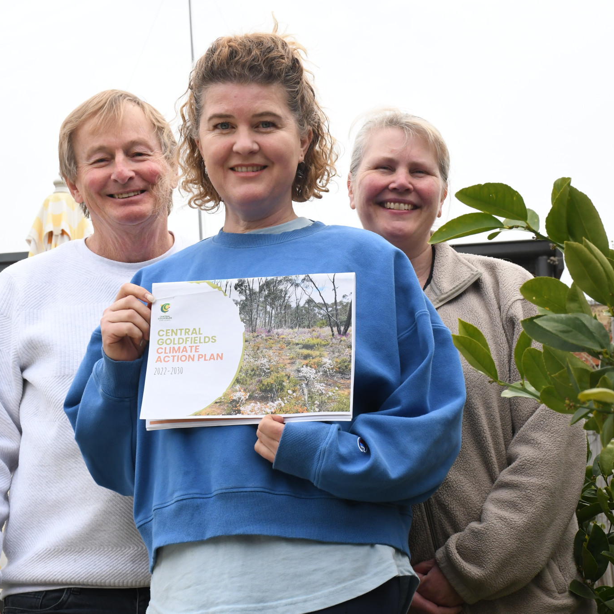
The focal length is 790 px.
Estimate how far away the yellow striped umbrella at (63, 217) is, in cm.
329.5
